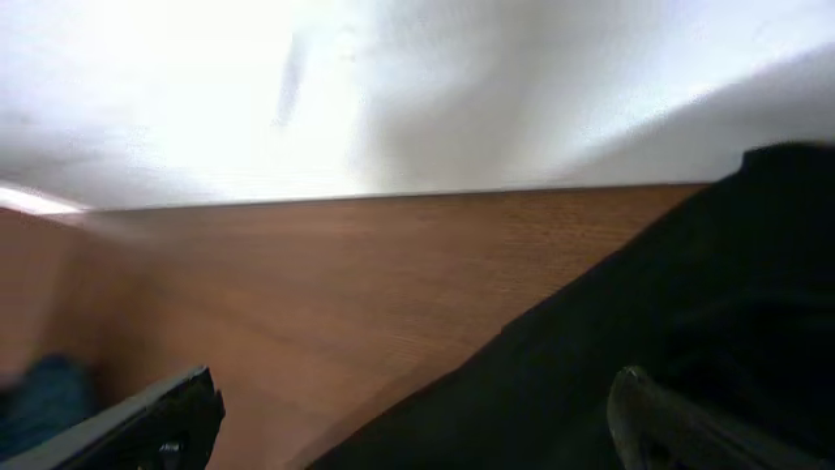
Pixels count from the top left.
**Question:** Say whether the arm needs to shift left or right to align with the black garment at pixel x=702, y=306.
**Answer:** right

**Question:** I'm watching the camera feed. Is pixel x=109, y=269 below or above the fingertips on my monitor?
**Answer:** above

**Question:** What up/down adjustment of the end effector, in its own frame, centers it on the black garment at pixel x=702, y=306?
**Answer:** down: 2.1 cm

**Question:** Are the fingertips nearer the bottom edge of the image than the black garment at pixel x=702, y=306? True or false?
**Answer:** true

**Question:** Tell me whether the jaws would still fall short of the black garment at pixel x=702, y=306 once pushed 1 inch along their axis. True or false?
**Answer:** true

